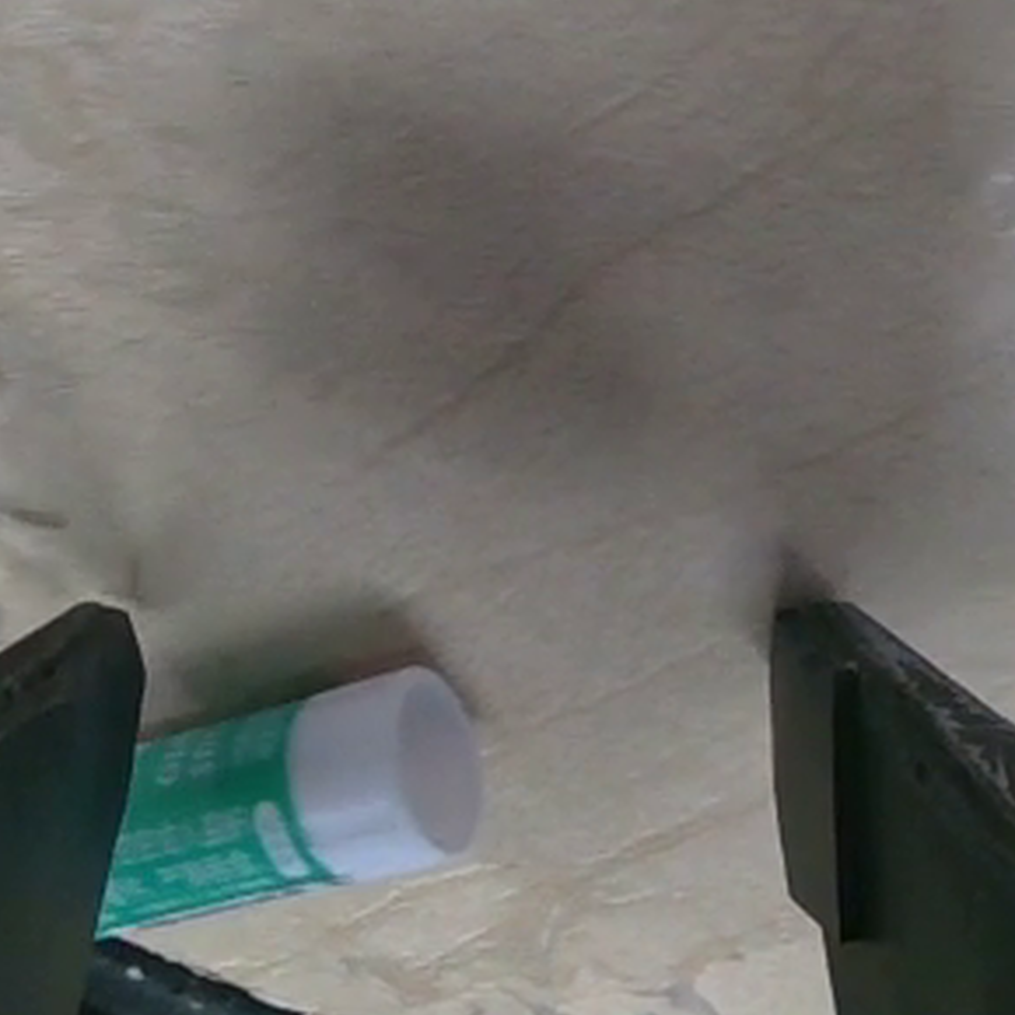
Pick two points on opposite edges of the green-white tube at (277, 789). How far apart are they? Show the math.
True span: about 1.8 cm
Endpoints: (261, 708), (297, 886)
Span in pixels = sqrt((297 - 261)^2 + (886 - 708)^2) = 182 px
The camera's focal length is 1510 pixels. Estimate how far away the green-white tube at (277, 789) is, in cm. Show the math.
Depth = focal length * true span / span in pixels = 1510 * 1.8 / 182 = 14.9 cm
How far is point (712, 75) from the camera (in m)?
0.12
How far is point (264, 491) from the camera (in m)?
0.14
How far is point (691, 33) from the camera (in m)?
0.11
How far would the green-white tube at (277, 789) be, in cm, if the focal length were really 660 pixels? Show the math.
Depth = focal length * true span / span in pixels = 660 * 1.8 / 182 = 6.5 cm
